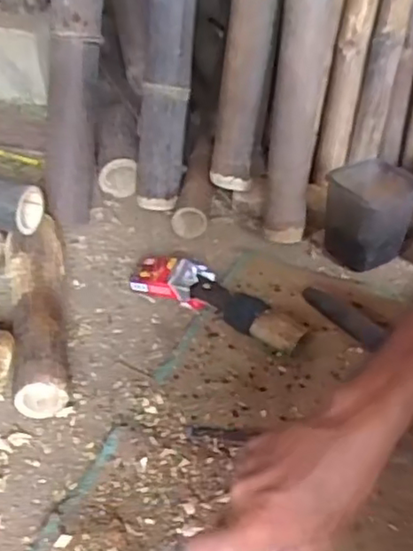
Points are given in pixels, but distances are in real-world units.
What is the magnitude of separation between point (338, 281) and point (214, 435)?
33.8 cm

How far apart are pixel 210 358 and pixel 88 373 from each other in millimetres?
150

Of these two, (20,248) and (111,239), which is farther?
(111,239)

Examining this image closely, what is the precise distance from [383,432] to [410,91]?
0.895 meters

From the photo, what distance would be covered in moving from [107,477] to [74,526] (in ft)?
0.225

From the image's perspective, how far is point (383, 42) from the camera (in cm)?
109.6

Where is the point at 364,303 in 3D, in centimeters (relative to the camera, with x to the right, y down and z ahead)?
(21.8, 4.2, 87.7)

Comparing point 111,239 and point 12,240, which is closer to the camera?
point 12,240

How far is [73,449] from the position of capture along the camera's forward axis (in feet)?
2.144

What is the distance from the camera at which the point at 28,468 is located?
0.633 meters

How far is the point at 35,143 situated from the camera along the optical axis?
3.954 ft

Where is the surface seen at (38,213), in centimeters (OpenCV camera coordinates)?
(-22.9, -8.0, 87.6)

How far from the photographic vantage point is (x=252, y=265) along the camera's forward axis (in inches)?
37.04

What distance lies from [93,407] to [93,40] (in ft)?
1.689

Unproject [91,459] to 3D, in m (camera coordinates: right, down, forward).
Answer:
(-0.122, 0.196, 0.649)

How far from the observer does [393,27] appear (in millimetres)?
1097

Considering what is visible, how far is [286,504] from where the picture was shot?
15.33 inches

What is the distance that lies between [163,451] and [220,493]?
0.078 m

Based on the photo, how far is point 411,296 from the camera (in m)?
0.896

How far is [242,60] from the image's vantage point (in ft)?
2.994
